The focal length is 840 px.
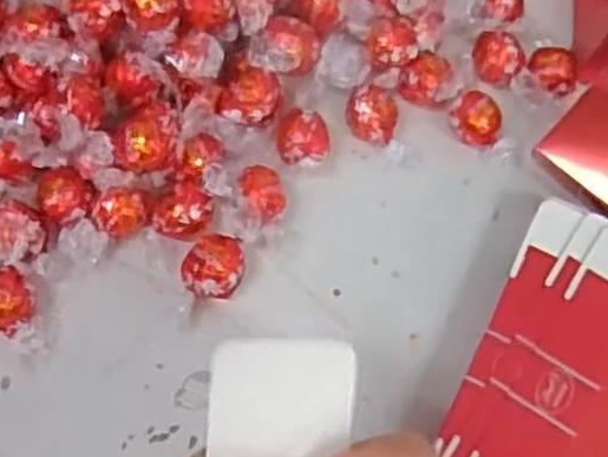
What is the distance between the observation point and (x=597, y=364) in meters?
0.388

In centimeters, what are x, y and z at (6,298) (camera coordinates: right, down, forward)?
(-14.1, 3.3, 39.5)

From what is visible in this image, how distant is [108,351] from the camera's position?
1.348 ft

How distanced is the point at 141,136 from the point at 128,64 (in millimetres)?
51

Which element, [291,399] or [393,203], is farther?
[393,203]

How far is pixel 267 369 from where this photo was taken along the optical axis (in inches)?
10.02

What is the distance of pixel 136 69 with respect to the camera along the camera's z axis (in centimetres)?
43.1

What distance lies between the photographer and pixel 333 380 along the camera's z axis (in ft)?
0.847

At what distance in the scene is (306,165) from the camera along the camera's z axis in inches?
17.46

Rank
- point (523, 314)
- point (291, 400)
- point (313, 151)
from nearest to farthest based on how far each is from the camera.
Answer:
point (291, 400), point (523, 314), point (313, 151)

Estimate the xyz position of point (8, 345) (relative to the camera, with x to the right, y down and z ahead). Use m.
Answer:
(-0.143, 0.057, 0.404)

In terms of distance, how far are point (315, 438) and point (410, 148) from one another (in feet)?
0.784

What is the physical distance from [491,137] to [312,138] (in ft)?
0.328

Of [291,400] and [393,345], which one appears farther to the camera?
[393,345]

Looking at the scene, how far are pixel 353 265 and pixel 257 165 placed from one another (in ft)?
0.235

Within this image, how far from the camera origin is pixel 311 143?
0.443 metres

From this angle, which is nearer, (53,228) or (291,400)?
(291,400)

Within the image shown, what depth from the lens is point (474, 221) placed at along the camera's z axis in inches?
17.85

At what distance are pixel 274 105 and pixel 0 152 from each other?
141mm

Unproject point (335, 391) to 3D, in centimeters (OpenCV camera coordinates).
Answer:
(1.0, 5.1, 25.9)

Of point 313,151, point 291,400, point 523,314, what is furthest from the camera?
point 313,151

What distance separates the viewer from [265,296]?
0.426 metres

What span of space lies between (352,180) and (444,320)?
0.091 metres
